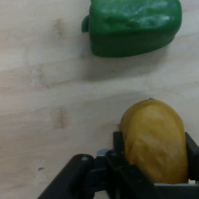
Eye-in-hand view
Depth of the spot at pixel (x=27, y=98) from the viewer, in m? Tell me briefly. In camera coordinates, the spot at pixel (x=27, y=98) has a depth of 0.266 metres.
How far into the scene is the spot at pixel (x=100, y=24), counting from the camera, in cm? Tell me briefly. Looking through the camera, the spot at pixel (x=100, y=24) is about 21.1 centimetres away.
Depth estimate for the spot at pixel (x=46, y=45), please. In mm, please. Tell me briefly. Along the camera's viewing axis, the spot at pixel (x=46, y=45) is 275 millimetres out.
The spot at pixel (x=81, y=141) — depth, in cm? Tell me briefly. In camera coordinates, the spot at pixel (x=81, y=141) has a depth of 24.8 centimetres.
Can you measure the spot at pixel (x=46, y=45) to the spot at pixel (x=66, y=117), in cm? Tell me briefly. distance from the spot at pixel (x=46, y=45) to the spot at pixel (x=66, y=117) is roughly 8.3 centimetres
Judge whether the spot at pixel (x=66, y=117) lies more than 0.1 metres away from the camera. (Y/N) Y
